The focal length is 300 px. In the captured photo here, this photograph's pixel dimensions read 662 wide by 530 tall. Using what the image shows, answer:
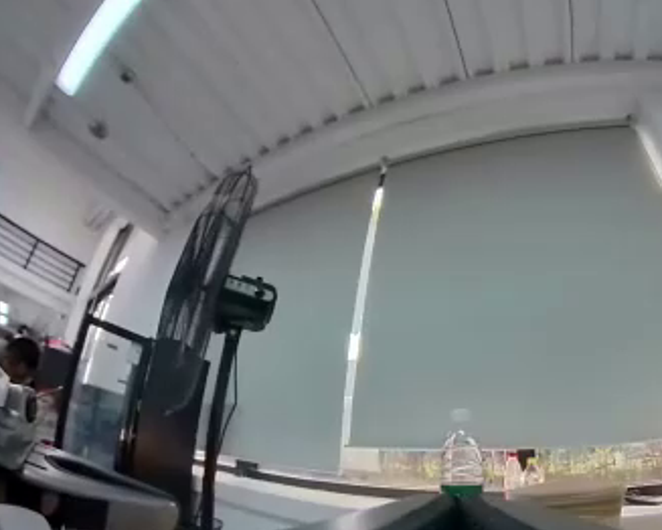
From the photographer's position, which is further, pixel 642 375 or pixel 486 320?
pixel 486 320

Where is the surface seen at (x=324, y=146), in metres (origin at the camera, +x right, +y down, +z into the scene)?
(-0.084, -0.991, 2.692)

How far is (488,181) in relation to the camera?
183.2 cm

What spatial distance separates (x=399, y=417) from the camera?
52.59 inches

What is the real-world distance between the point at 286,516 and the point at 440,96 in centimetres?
278.7

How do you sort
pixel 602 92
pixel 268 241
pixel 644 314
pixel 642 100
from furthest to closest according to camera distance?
pixel 268 241, pixel 602 92, pixel 642 100, pixel 644 314

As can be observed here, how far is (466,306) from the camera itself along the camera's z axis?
56.74 inches

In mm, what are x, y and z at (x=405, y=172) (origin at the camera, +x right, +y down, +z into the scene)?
(530, -714, 2326)

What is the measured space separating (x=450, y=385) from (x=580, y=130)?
6.564ft

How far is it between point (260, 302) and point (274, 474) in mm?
1317

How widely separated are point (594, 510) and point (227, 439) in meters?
2.195

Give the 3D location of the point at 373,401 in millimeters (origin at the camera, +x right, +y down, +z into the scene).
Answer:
(185, 689, 1467)

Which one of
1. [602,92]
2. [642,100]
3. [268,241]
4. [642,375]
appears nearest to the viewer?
[642,375]

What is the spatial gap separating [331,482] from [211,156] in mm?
3195

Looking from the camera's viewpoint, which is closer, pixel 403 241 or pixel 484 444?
pixel 484 444

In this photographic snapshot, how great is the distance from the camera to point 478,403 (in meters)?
1.143

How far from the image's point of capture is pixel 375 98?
2474mm

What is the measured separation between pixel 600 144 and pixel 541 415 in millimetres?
1839

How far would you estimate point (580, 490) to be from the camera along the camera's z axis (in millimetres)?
298

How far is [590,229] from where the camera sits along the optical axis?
4.119 feet

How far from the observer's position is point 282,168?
2.974m

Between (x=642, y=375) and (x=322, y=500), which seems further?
(x=322, y=500)

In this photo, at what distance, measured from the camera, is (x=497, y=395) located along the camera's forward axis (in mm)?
1112
